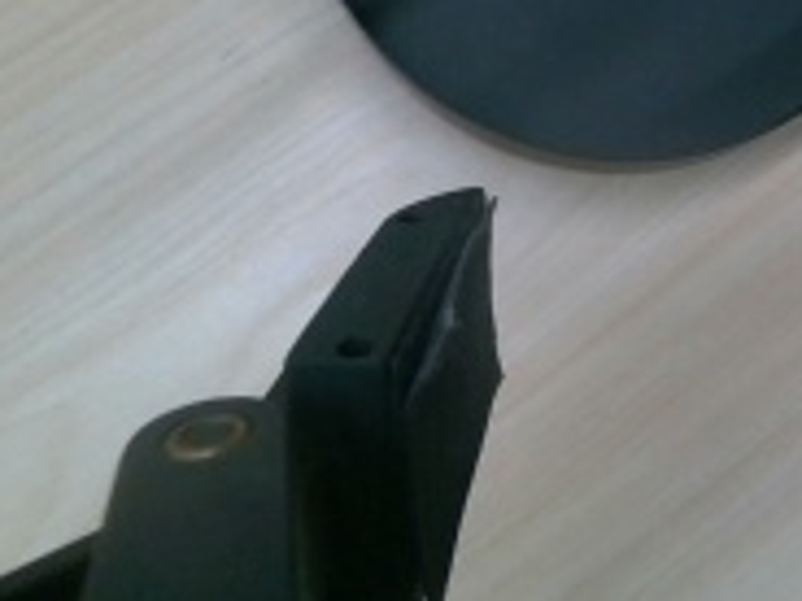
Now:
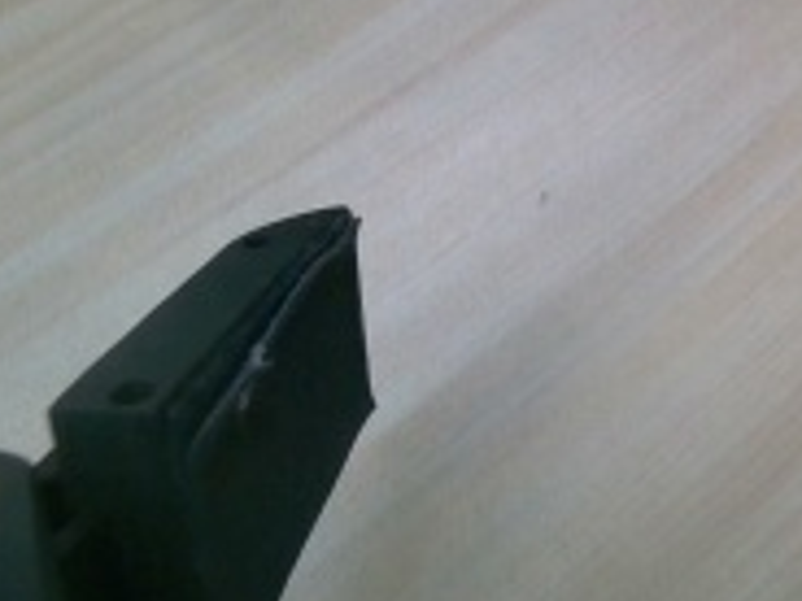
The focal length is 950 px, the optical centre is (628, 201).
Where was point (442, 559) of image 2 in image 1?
out of view
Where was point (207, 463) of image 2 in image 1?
on the gripper
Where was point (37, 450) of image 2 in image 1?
hidden
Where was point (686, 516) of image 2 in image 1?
out of view
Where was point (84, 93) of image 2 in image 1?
hidden
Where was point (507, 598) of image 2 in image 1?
out of view
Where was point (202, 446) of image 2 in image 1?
on the gripper
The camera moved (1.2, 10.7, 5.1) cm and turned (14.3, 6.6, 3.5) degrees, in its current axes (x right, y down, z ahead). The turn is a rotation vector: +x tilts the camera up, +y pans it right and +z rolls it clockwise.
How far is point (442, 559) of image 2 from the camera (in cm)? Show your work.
Match in image 1: out of view, so can't triangulate
Depth by eye: about 14.1 cm
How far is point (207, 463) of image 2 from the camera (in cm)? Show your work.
Match in image 1: it moves with the camera, so can't triangulate
Depth by eye: about 6.6 cm
